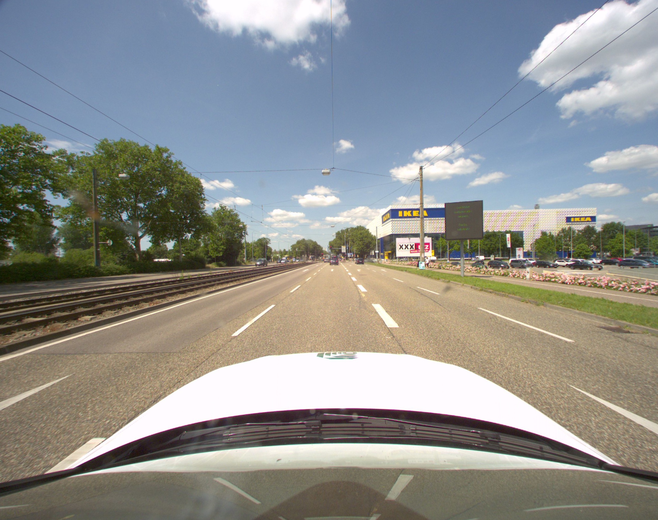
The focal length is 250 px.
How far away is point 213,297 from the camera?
387 inches

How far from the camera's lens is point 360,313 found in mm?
6773

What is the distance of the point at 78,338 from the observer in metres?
4.93

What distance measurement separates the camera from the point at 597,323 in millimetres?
5896

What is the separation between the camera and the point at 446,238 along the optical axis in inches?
701

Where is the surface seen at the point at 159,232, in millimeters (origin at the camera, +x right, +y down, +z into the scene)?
(-27391, -4032, 38793)

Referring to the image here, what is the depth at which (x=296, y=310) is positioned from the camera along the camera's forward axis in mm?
7292

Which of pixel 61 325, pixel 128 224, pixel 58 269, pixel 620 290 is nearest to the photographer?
pixel 61 325

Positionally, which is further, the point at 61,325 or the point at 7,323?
the point at 7,323

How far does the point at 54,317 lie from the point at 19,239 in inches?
835

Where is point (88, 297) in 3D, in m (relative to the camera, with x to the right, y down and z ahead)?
(-9.92, 1.55, 9.99)

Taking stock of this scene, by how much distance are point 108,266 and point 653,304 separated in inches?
1611

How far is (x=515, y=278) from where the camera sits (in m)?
16.8

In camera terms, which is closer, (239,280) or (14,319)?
(14,319)

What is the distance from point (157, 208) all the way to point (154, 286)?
24922 mm

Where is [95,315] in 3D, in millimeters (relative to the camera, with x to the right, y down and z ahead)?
(-6768, 1603, 6994)

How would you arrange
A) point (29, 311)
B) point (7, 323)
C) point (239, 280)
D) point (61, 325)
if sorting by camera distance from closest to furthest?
point (61, 325)
point (7, 323)
point (29, 311)
point (239, 280)

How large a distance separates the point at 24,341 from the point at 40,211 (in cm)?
2620

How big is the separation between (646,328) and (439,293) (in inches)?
224

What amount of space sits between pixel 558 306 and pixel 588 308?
64 cm

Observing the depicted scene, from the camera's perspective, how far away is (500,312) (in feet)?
22.4

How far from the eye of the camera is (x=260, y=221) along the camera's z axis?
26.9 metres

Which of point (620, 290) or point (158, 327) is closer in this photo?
point (158, 327)
